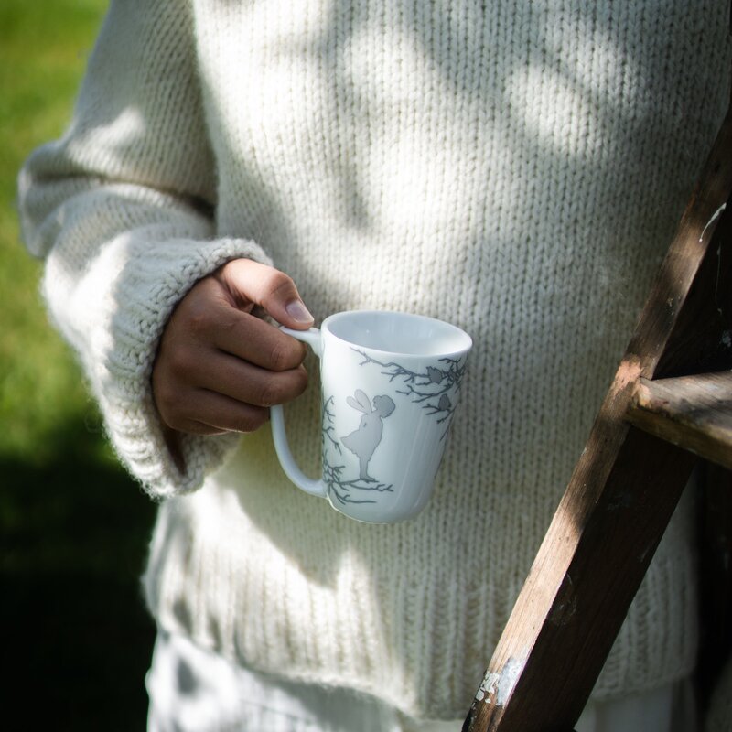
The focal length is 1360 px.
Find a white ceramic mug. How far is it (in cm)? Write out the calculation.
Position in the image: (380, 411)
Edge pixels: (356, 519), (402, 314)
Size in the image = √((402 − 356)² + (519 − 314)²) = 210 px
Actual size ≈ 11.5 cm
Depth = focal length × actual size / size in the image = 1360 × 11.5 / 210 = 74.5 cm
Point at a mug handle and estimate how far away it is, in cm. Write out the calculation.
Position in the image: (281, 432)
Edge pixels: (296, 485), (299, 331)
Size in the image = √((299 − 296)² + (485 − 331)²) = 154 px
Actual size ≈ 8.9 cm
Depth = focal length × actual size / size in the image = 1360 × 8.9 / 154 = 78.6 cm
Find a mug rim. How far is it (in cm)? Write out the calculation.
Position in the image: (406, 317)
Edge pixels: (322, 322), (472, 342)
Size in the image = √((472 − 322)² + (342 − 322)²) = 151 px
Actual size ≈ 8.5 cm
Depth = focal length × actual size / size in the image = 1360 × 8.5 / 151 = 76.6 cm
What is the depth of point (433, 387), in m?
0.726
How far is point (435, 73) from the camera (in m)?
0.784
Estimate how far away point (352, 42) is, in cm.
79.8
